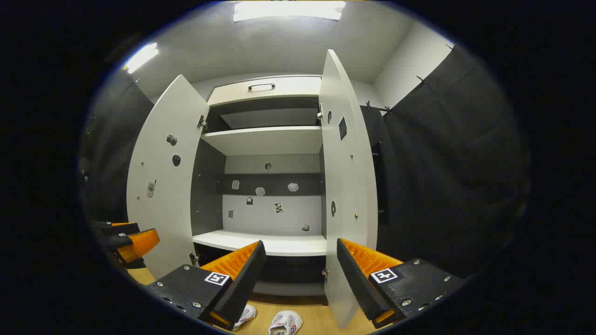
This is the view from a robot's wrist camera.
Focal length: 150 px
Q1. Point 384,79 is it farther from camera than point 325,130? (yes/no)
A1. yes

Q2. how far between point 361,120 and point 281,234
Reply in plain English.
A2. Roughly 0.668 meters in a straight line.

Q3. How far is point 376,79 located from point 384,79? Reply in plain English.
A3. 0.228 meters

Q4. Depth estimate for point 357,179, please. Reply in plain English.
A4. 0.197 meters, roughly.

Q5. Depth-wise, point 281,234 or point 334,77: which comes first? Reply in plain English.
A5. Point 334,77 is closer.

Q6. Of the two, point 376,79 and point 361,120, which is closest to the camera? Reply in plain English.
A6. That's point 361,120.

